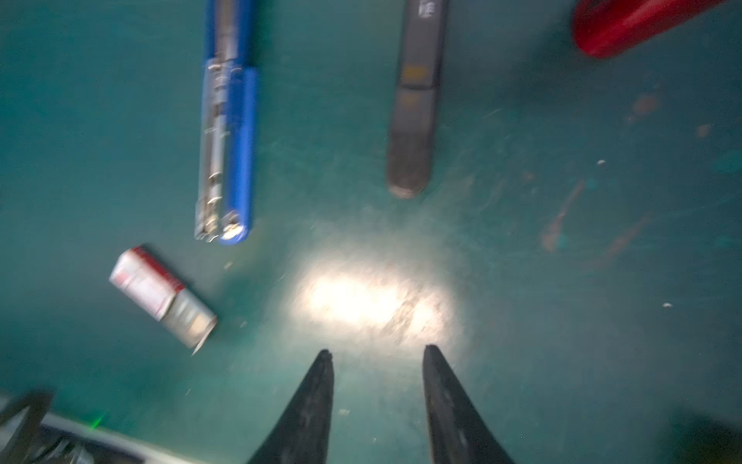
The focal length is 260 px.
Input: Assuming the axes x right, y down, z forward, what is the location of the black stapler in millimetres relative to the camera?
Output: (33, -70, 211)
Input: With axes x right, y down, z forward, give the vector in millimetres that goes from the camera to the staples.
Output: (-236, 81, 278)
